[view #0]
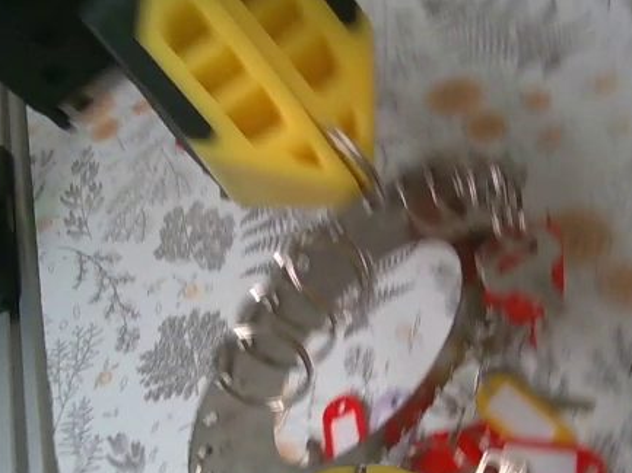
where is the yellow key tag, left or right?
right

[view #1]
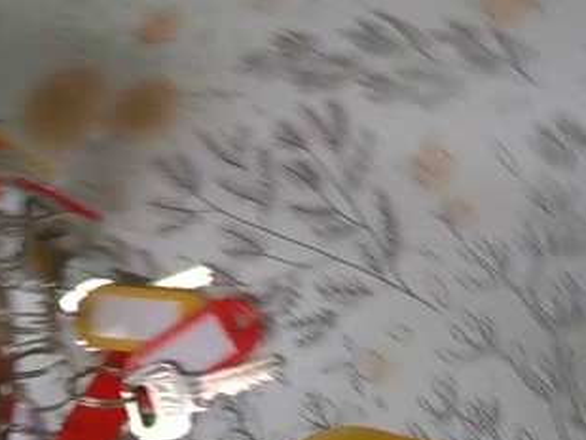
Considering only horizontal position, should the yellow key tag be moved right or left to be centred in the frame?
right

